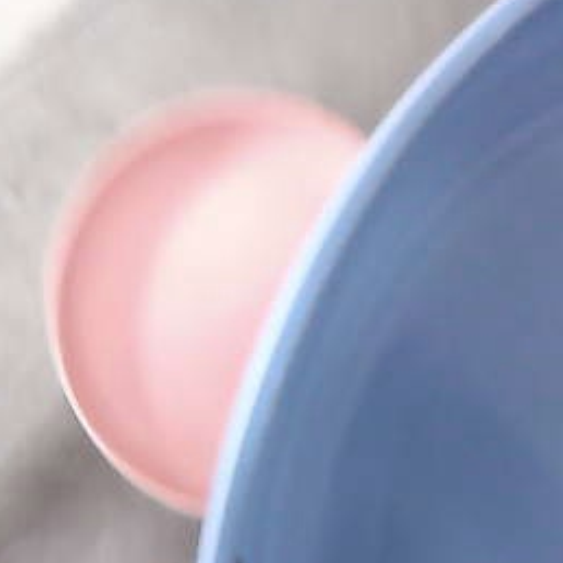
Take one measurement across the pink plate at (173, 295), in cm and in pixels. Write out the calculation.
Actual span: about 19.6 cm
Edges: (96, 446), (250, 92)
Span in the image = sqrt((250 - 96)^2 + (446 - 92)^2) = 386 px
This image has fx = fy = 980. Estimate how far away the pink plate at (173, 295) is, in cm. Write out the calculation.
Distance = focal length * actual span / span in the image = 980 * 19.6 / 386 = 49.8 cm
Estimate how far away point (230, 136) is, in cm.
50.4
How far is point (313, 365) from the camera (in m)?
0.12
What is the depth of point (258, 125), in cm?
50.2
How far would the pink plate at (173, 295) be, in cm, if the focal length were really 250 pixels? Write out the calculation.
Distance = focal length * actual span / span in the image = 250 * 19.6 / 386 = 12.7 cm
